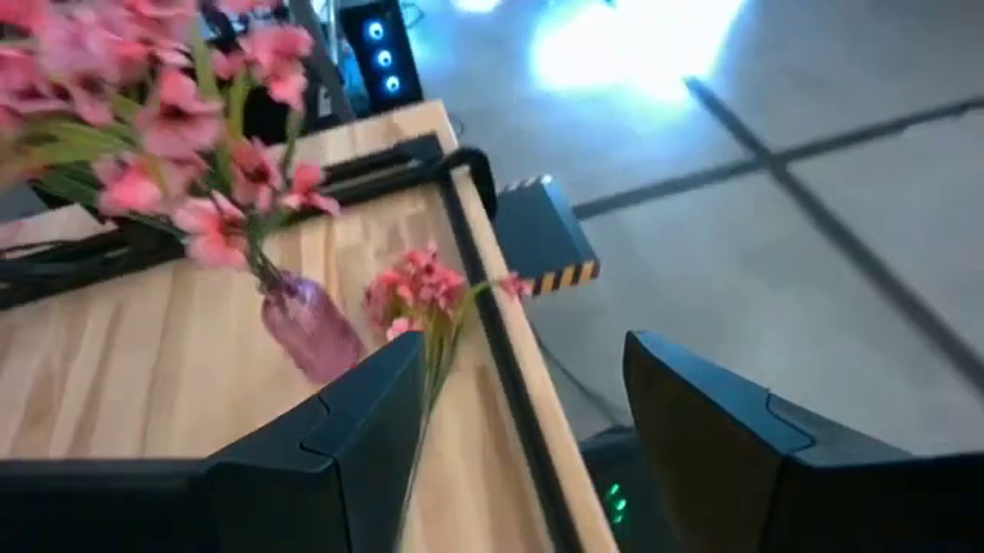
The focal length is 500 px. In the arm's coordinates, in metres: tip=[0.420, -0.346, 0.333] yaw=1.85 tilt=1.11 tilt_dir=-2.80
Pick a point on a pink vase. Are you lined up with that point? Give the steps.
Pink vase: at (309, 327)
Where the gripper would land, going straight down: below the image
Offset right in the image ≈ -0.195 m
Offset up in the image ≈ 0.194 m
Image right, in the arm's axes = (cos(yaw), sin(yaw)) = (cos(1.85), sin(1.85)) = (-0.276, 0.961)
Image up, in the arm's axes = (-sin(yaw), cos(yaw)) = (-0.961, -0.276)
Move = offset right · image right + offset up · image up = -0.195 · (-0.276, 0.961) + 0.194 · (-0.961, -0.276) = (-0.133, -0.241) m
New position = tip + move = (0.420, -0.346) + (-0.133, -0.241) = (0.287, -0.587) m
Distance to move = √((-0.133)² + (-0.241)²) = 0.275 m
Lined up (within 0.02 m)? 0.275 ≥ 0.02, so no
